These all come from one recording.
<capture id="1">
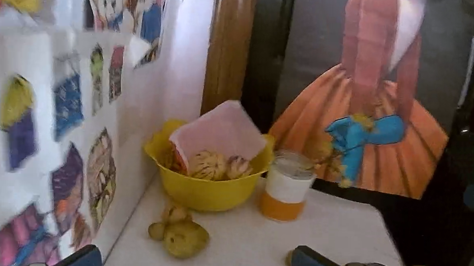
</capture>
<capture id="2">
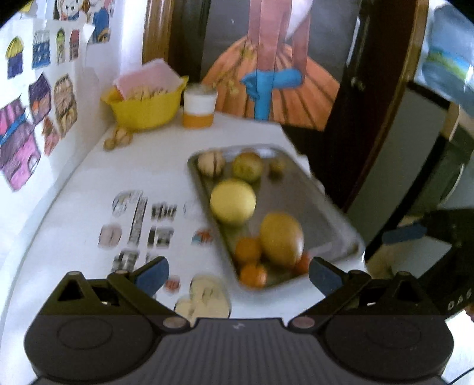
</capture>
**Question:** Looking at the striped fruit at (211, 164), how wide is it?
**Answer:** 48 millimeters

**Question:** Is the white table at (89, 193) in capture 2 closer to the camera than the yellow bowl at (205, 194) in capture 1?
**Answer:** yep

